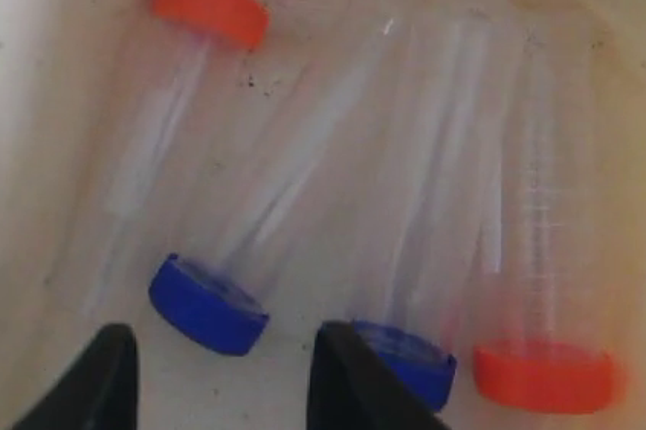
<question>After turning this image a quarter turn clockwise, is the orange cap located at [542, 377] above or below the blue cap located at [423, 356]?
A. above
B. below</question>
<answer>B. below</answer>
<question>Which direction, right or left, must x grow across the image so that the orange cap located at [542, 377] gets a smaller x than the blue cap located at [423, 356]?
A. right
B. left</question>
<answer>B. left</answer>
